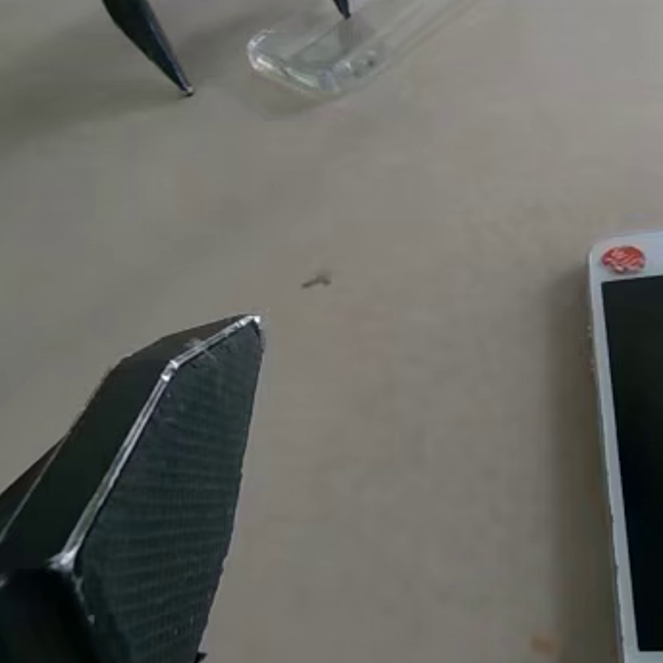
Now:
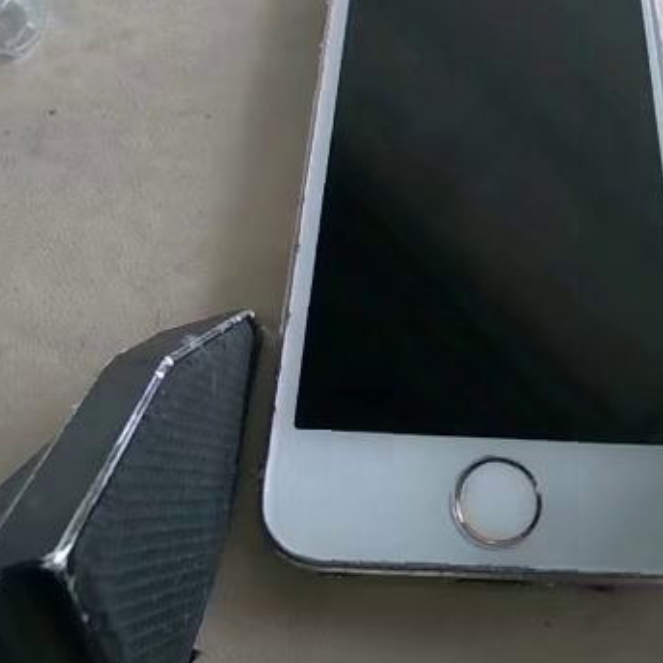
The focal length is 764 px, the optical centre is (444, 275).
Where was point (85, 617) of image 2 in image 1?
on the gripper
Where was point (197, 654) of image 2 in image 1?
on the gripper
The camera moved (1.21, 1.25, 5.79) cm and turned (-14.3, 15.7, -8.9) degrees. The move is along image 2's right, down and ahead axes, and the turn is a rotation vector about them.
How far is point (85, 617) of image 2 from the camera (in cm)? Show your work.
Same point in image 1: it moves with the camera, so can't triangulate
Depth ≈ 5.7 cm
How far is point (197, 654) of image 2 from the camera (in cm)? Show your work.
Same point in image 1: it moves with the camera, so can't triangulate
Depth ≈ 8.4 cm
